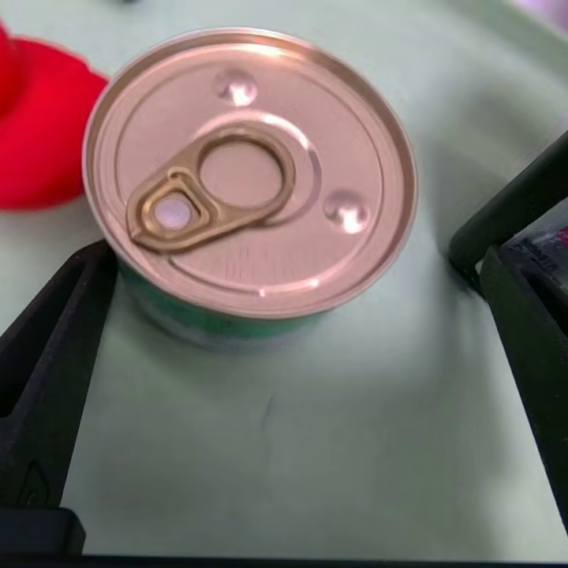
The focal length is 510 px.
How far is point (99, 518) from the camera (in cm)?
10.4
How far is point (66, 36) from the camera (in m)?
0.142
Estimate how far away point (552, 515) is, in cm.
11.8
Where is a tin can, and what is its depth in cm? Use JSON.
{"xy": [251, 176], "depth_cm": 9.8}
